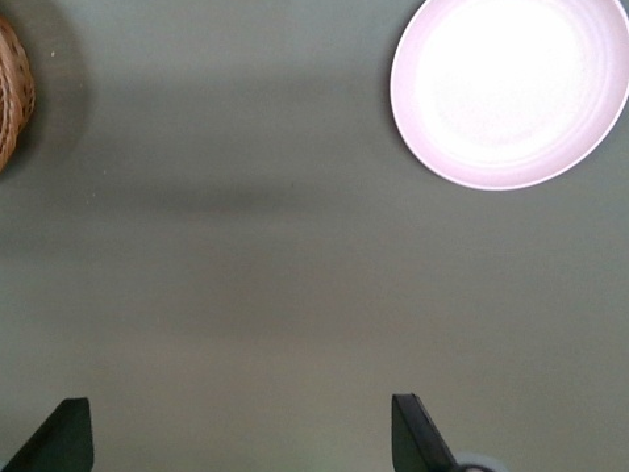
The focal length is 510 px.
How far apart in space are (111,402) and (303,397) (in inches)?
10.65

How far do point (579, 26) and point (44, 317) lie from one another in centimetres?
67.6

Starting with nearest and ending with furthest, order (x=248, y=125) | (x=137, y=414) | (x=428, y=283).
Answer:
(x=248, y=125), (x=428, y=283), (x=137, y=414)

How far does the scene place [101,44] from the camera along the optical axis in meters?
0.500

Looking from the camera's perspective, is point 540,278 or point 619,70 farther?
point 540,278

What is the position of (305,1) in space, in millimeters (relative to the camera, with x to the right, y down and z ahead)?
(-8, -217, 464)

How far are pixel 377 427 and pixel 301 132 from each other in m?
0.375

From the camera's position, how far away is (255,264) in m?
0.574

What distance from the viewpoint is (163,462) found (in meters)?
0.713

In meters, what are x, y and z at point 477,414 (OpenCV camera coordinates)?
(0.188, 0.208, 0.613)

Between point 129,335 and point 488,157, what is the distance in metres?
0.471

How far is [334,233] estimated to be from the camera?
0.548 m

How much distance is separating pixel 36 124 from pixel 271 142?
0.270 meters

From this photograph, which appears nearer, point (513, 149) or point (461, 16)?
point (461, 16)

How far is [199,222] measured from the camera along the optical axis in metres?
0.564

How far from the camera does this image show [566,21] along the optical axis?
0.438 metres

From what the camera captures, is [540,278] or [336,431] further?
[336,431]

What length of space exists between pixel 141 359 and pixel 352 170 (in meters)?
0.370

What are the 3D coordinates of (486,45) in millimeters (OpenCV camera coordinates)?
(150, -168, 453)

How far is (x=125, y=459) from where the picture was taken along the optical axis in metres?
0.721

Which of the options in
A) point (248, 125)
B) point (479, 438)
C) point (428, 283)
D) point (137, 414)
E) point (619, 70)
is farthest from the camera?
point (137, 414)

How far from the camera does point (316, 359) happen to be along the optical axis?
613mm

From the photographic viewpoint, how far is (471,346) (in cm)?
57.9
